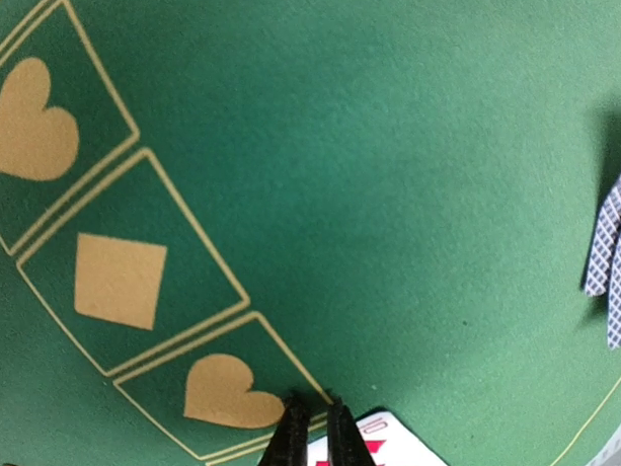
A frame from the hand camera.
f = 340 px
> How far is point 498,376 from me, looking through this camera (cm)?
9.4
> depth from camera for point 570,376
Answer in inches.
3.9
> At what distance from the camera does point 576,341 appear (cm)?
9.4
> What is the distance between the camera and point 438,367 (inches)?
3.5
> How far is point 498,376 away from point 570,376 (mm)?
42
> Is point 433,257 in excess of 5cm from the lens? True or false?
true
